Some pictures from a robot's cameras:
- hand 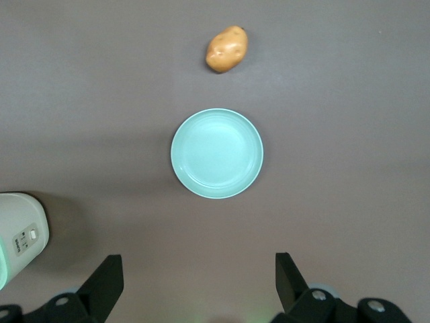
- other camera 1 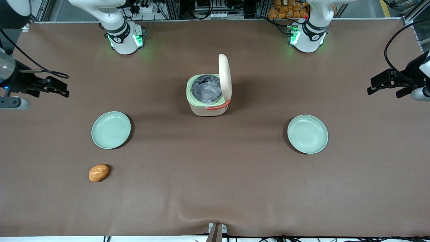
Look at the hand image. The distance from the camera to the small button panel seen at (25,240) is 20.3 inches.
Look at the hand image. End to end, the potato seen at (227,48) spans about 3.7 inches.
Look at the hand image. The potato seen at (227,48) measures 2.6 inches across.
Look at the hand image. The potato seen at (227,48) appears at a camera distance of 19.1 inches.
